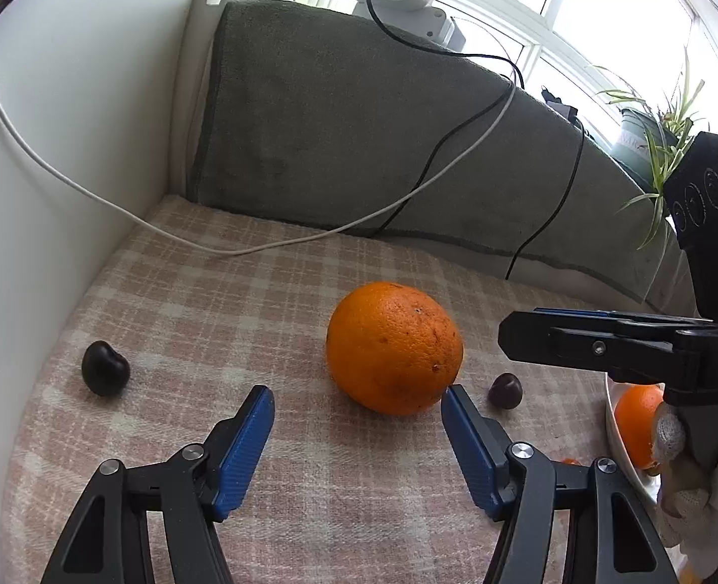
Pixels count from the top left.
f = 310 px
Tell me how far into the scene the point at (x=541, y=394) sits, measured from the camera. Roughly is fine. 21 cm
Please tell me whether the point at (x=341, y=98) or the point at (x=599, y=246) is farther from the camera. the point at (x=599, y=246)
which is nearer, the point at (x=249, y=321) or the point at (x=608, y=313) the point at (x=608, y=313)
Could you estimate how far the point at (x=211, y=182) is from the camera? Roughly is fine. 26 cm
